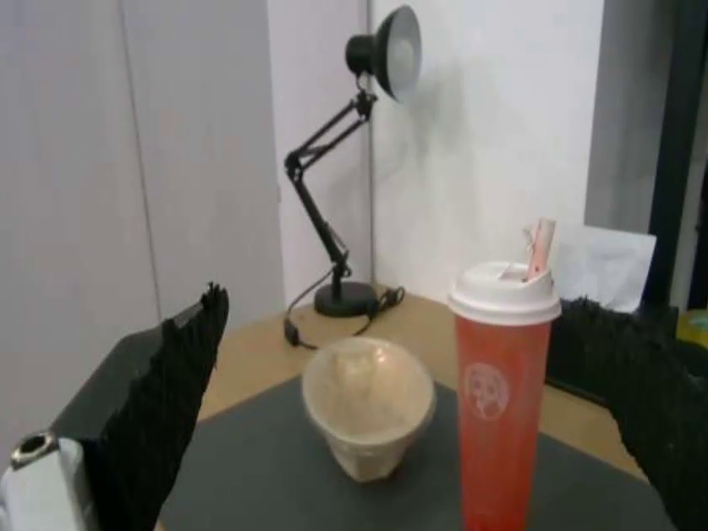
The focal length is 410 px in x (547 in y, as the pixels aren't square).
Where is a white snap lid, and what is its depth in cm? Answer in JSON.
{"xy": [495, 294], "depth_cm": 31.2}
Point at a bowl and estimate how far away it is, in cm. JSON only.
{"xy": [368, 391], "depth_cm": 55.1}
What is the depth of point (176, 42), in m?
1.064
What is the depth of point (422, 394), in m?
0.462
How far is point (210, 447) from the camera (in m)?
0.482
